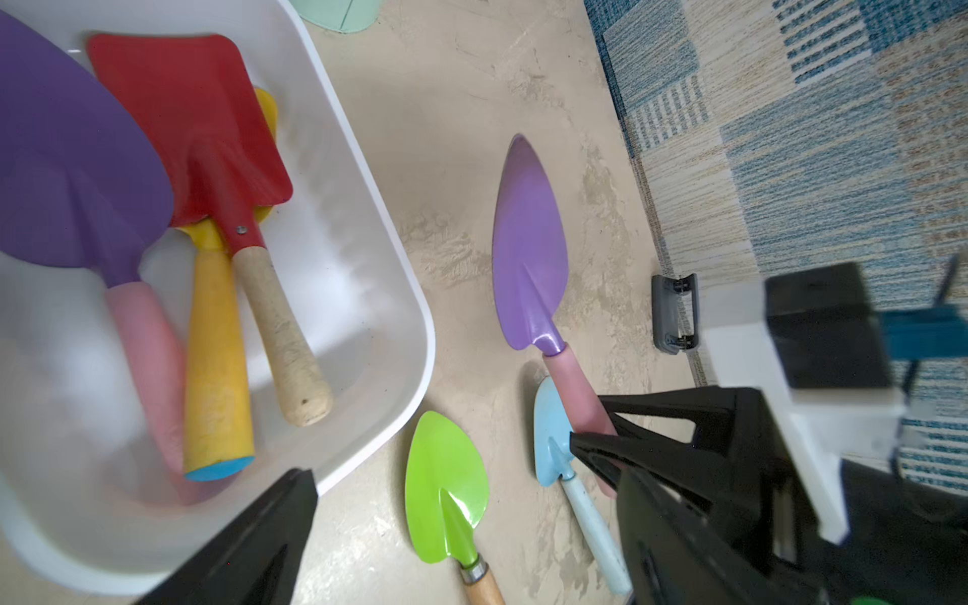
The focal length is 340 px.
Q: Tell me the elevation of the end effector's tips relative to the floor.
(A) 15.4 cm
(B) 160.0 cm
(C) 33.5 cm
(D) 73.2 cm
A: (A)
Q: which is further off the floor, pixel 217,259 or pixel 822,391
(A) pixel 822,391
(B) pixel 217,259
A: (A)
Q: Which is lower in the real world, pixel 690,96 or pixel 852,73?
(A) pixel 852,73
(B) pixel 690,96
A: (B)
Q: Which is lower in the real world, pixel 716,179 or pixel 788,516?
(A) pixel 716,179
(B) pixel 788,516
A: (A)
